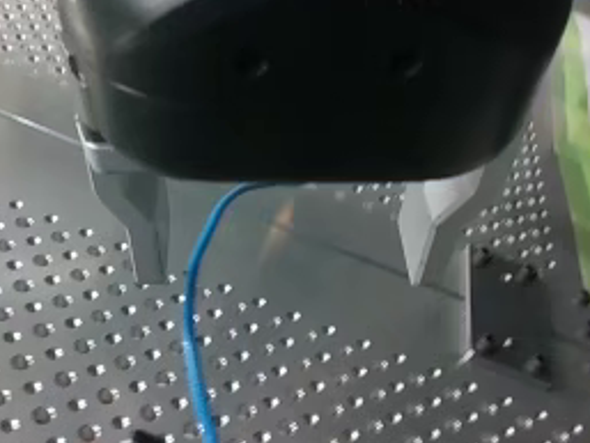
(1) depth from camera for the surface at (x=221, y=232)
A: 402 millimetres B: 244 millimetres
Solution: A
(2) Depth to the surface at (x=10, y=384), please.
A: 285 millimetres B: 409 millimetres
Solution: A
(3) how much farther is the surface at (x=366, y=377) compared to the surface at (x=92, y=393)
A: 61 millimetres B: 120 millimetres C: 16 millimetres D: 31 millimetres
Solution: A
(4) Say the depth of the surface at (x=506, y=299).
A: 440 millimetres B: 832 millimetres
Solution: A
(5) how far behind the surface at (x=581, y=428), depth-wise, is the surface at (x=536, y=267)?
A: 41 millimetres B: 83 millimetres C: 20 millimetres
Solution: B
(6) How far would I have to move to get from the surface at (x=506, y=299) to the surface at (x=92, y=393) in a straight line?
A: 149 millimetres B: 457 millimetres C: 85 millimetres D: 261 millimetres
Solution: D
